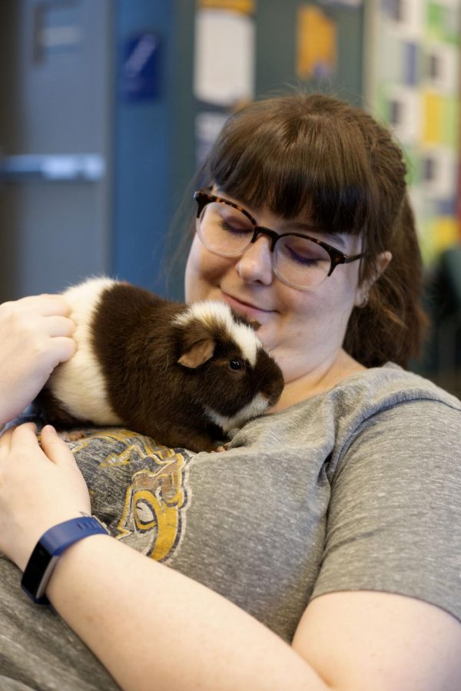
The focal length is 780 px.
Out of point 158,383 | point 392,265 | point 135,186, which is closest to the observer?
point 158,383

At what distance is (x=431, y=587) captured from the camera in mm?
985

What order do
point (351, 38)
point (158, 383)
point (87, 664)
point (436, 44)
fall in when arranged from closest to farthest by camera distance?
1. point (87, 664)
2. point (158, 383)
3. point (351, 38)
4. point (436, 44)

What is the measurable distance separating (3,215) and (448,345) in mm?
3444

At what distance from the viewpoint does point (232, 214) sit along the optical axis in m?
1.45

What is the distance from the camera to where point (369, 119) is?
1537 millimetres

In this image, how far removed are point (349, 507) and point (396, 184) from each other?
2.36ft

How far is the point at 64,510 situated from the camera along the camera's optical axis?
3.54 feet

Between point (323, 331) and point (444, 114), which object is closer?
point (323, 331)

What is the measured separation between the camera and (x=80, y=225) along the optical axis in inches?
143

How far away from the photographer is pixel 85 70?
11.5 ft

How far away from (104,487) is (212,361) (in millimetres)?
353

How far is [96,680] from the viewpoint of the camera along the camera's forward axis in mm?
1017

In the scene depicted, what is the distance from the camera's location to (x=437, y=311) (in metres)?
5.69

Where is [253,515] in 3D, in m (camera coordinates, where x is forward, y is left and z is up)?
(1.09, -0.03, -0.24)

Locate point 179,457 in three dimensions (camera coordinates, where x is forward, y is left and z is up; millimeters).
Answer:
(1230, 81, -177)

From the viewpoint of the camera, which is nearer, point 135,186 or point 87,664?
point 87,664

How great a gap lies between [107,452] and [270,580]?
36 cm

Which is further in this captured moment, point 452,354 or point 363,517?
point 452,354

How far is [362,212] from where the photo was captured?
1.42m

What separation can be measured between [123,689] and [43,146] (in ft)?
10.3

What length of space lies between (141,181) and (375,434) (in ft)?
8.33

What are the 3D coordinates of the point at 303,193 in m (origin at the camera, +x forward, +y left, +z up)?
(1.36, -0.13, 0.27)
